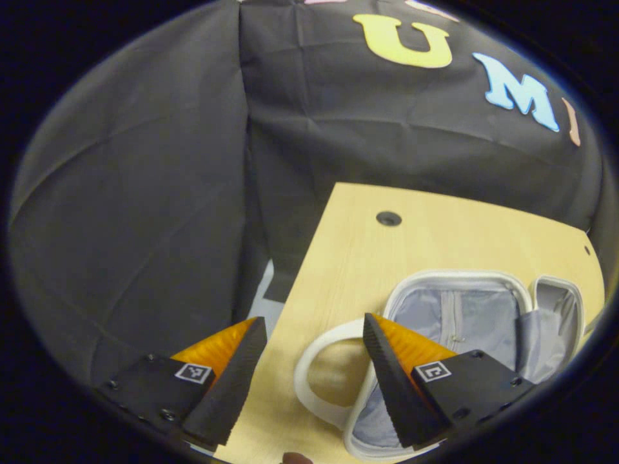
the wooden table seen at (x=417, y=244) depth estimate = 16 inches.
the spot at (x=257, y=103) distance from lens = 28 inches.
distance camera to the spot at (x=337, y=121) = 26 inches.
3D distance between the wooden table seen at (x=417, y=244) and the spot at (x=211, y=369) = 18 inches.
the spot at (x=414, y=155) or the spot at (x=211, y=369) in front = The spot at (x=211, y=369).
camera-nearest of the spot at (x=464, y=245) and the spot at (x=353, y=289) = The spot at (x=353, y=289).
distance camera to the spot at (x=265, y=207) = 41 inches.
